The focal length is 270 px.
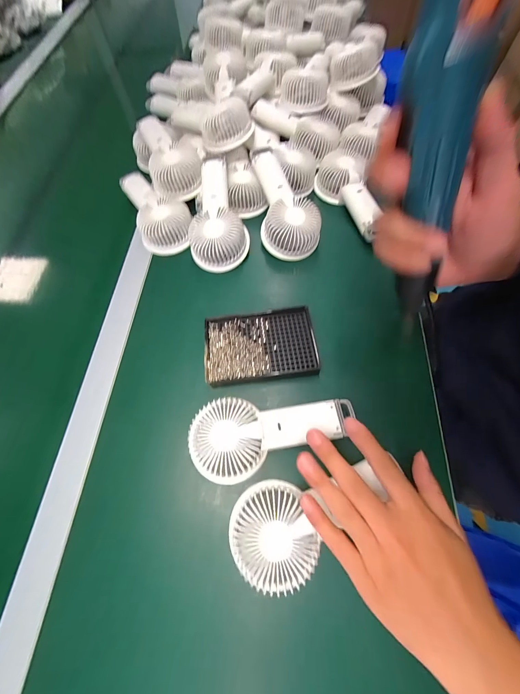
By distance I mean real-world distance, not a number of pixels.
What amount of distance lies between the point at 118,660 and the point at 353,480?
2.504ft

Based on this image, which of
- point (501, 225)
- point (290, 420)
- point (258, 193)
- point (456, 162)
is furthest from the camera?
point (258, 193)

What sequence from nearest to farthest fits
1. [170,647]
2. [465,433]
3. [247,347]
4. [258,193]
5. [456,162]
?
1. [456,162]
2. [247,347]
3. [465,433]
4. [258,193]
5. [170,647]

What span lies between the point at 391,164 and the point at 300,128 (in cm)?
41.5

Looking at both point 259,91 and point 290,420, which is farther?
point 259,91

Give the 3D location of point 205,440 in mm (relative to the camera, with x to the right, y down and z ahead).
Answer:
(-56, 96, 276)

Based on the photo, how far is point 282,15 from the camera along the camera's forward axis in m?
0.580

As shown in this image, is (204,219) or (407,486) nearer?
(407,486)

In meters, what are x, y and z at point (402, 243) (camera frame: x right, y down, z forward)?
(0.102, -0.074, 0.192)

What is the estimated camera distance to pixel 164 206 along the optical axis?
0.404 m

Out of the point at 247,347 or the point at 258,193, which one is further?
the point at 258,193

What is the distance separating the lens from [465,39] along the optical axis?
0.428 feet

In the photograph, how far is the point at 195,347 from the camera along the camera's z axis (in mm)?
551

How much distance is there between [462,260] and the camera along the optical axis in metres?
0.216

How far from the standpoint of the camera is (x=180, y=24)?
1.755 metres

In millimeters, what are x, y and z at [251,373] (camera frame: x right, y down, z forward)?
(-10, 32, 327)

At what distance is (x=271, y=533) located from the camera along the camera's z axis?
0.786 ft

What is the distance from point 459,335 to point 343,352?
0.518 ft

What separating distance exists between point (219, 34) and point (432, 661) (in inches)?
37.08

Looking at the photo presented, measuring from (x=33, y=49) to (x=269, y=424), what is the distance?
1213 mm

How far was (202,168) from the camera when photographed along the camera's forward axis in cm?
41.4

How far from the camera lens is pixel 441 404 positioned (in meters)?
0.390

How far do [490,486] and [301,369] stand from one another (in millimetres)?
303
